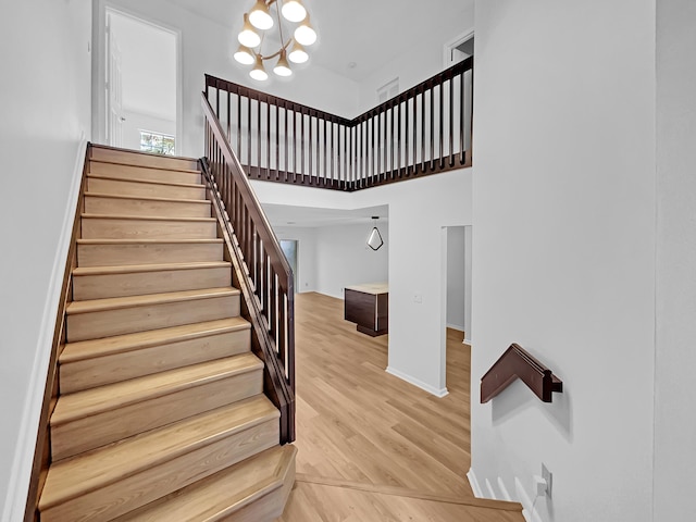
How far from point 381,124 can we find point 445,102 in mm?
1114

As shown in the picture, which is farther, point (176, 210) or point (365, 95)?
point (365, 95)

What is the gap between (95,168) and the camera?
2.63 m

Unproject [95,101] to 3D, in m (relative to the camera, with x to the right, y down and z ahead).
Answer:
(-2.76, -1.74, 3.29)

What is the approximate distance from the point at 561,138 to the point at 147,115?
826cm

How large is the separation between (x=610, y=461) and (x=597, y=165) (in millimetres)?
860

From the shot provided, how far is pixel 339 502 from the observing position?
153cm

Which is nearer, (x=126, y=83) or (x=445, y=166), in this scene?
(x=445, y=166)

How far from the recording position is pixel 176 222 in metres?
2.43

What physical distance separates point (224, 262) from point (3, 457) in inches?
61.8

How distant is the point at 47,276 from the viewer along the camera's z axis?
1.32 m

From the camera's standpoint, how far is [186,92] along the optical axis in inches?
158

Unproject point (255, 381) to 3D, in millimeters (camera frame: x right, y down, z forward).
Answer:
(-553, 714, 1789)

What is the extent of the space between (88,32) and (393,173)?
332 cm

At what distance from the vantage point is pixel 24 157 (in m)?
1.05

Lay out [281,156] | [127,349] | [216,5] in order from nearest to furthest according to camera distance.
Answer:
[127,349]
[216,5]
[281,156]

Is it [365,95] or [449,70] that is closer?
[449,70]

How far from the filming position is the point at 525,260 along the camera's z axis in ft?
4.37

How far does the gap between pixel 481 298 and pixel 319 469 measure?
170cm

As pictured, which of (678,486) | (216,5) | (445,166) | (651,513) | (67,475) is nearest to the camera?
(678,486)

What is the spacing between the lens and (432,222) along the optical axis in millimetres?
3355

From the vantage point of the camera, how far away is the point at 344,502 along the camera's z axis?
5.01 ft

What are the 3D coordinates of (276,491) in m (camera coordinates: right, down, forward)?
(-0.34, 1.10, 1.44)
